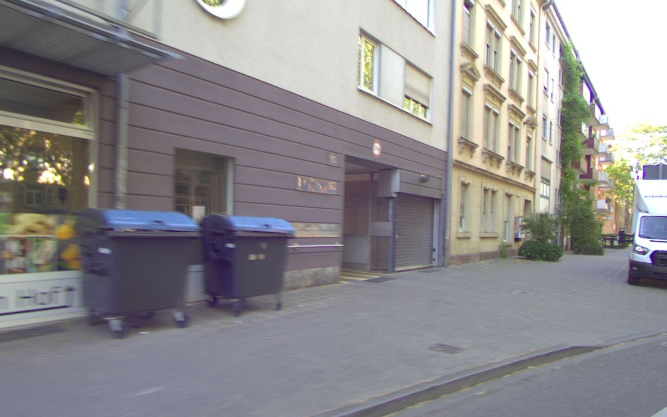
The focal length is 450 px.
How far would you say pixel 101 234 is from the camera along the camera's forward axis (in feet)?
15.8

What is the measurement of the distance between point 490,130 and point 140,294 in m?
18.1

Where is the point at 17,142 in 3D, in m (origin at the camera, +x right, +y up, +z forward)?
(-5.39, 1.10, 7.29)

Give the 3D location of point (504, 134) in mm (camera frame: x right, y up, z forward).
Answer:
(7795, 3264, 21397)

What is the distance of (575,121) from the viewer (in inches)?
1319

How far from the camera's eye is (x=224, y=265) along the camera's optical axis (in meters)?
6.48

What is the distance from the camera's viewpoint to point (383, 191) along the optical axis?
13.2m

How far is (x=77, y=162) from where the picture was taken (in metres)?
5.96

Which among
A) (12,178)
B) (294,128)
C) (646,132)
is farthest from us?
(646,132)

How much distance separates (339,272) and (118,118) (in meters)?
7.61

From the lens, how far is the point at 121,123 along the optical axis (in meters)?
5.91

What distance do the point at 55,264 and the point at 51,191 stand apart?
3.68 feet

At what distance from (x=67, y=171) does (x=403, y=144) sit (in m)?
9.03

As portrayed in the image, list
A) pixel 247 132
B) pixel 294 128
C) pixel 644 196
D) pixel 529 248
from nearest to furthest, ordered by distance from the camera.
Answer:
pixel 247 132
pixel 294 128
pixel 644 196
pixel 529 248

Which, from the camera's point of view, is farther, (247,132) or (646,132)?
(646,132)

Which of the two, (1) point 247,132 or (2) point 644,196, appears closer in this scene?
(1) point 247,132

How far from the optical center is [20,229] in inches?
200

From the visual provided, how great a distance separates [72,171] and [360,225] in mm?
12248

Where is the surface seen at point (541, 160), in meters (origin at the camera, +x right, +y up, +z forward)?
(12.16, 2.69, 27.55)

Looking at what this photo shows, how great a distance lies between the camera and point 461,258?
55.1 feet

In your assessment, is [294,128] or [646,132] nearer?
[294,128]

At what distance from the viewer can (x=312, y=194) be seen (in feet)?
31.3

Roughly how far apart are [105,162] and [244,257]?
2270 millimetres
